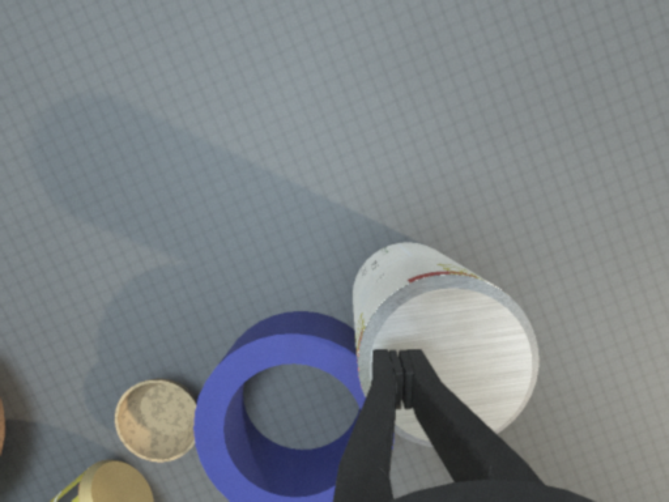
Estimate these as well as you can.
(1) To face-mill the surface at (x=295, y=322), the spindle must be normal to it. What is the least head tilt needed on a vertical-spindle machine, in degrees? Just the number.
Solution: 90
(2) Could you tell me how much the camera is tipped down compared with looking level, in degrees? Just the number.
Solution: 83
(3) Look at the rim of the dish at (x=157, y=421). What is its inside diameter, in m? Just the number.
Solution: 0.049
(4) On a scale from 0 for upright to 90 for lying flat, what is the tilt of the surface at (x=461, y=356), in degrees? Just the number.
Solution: 90
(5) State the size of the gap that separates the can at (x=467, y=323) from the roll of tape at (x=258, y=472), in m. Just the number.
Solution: 0.005
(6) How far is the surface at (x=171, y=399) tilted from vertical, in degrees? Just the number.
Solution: 90
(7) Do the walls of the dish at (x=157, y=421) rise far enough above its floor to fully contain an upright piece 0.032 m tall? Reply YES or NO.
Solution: NO
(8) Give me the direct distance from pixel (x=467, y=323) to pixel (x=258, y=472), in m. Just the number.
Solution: 0.168
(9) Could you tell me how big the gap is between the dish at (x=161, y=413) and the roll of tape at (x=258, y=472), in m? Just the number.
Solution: 0.007
